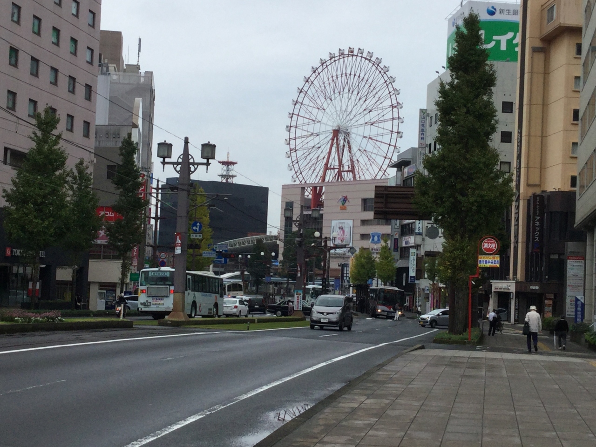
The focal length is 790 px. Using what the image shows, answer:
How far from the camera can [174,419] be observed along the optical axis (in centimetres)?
991

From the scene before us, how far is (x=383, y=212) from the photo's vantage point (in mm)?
40406

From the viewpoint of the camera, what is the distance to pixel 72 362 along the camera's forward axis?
15.2 meters

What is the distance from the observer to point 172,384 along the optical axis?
13172mm

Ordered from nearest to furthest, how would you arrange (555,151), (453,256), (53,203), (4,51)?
(453,256) → (53,203) → (4,51) → (555,151)

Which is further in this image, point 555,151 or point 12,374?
point 555,151

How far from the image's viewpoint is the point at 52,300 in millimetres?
53031

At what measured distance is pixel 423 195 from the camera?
115 feet

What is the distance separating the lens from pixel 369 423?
9445 mm

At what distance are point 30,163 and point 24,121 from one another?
15.1 m

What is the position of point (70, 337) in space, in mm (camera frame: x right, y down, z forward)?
(-6484, 3246, 22406)

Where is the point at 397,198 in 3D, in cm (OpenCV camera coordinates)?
(511, -130, 4038)

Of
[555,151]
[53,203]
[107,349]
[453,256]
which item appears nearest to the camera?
[107,349]

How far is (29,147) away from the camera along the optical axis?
53594 millimetres

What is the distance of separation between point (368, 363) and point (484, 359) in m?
4.02

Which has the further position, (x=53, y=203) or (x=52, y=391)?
(x=53, y=203)

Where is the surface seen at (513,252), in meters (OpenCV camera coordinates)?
(21.06, 2.80, 76.88)

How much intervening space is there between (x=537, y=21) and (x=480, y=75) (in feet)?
140

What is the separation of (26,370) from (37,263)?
29.3 meters

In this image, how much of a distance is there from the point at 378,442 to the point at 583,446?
2.22 metres

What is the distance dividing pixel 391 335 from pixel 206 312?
15966mm

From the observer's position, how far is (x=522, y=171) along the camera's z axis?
7238cm
